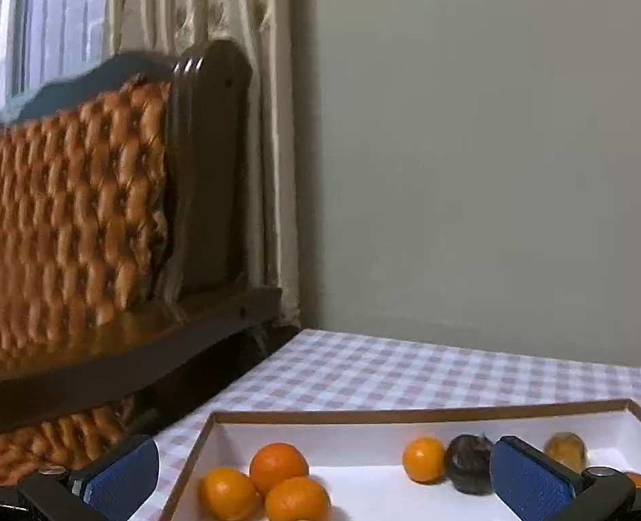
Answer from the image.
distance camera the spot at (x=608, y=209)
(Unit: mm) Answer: About 529 millimetres.
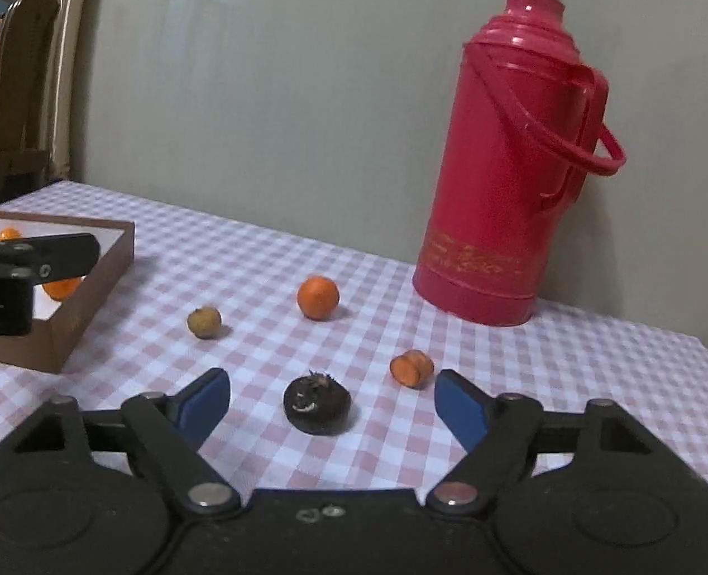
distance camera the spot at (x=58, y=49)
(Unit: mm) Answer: About 541 millimetres.
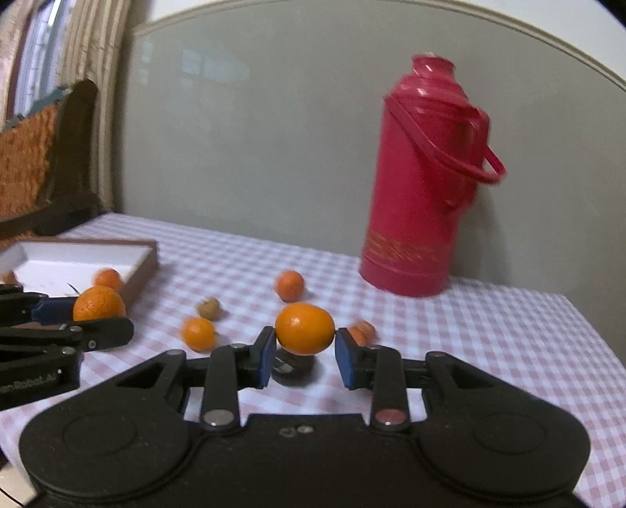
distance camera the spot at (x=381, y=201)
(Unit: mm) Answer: About 408 millimetres.
